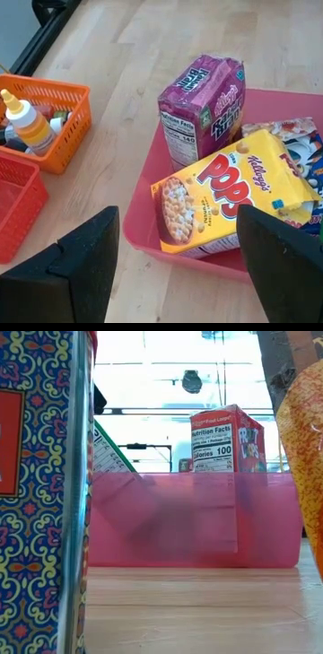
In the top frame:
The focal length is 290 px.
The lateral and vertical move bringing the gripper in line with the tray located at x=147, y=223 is 1.3 centimetres left and 9.4 centimetres down.
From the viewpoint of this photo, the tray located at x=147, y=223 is 28.1 centimetres away.
